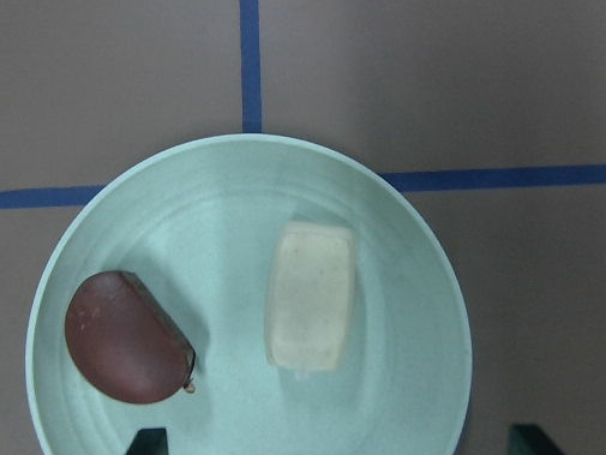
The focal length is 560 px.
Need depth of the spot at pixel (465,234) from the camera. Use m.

about 0.294 meters

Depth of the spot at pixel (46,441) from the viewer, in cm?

about 26.2 centimeters

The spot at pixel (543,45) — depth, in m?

about 0.298 meters

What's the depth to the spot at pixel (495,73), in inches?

about 11.7 inches

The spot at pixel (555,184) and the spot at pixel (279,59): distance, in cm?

about 15.9 centimeters

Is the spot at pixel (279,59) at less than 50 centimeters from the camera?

yes

